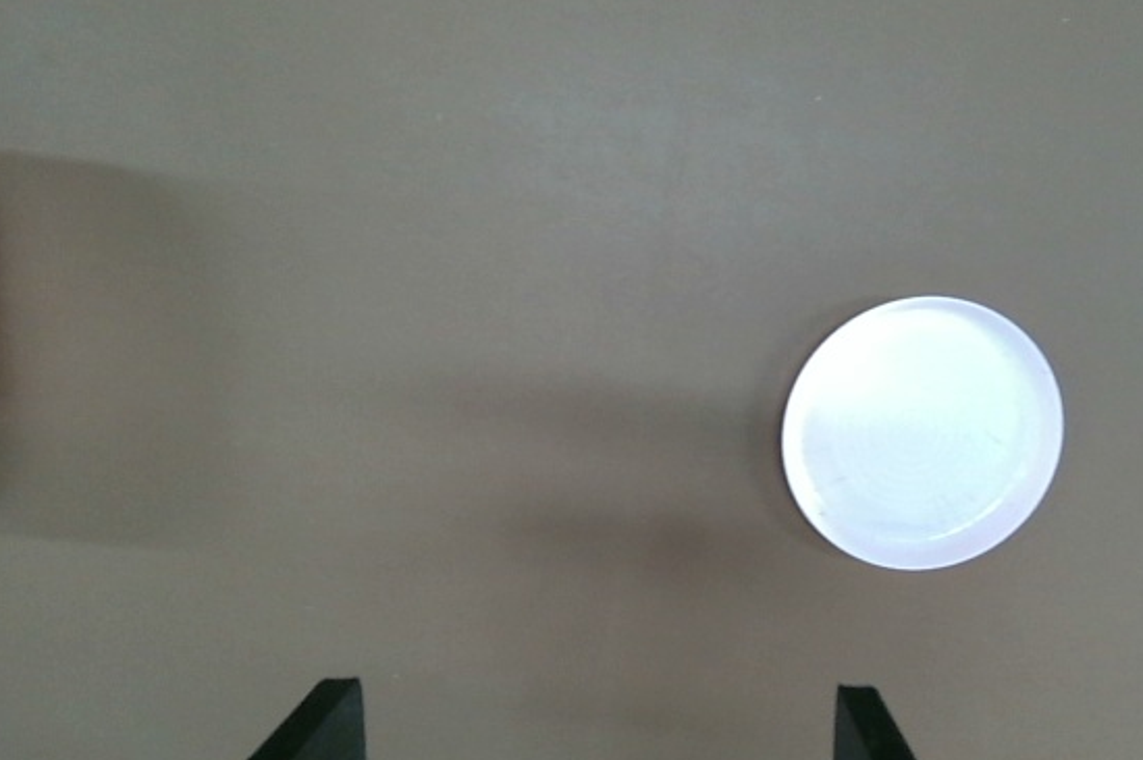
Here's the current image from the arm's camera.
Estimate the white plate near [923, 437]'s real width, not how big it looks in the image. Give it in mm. 189 mm
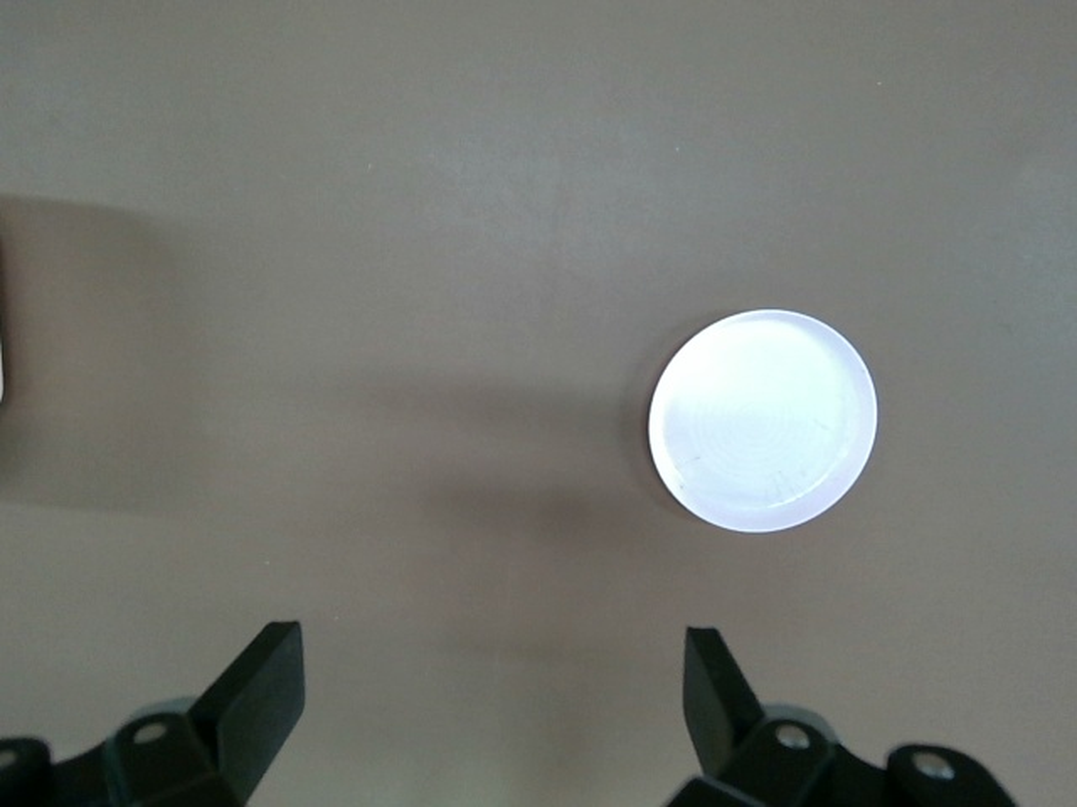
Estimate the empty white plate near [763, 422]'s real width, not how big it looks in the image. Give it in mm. 189 mm
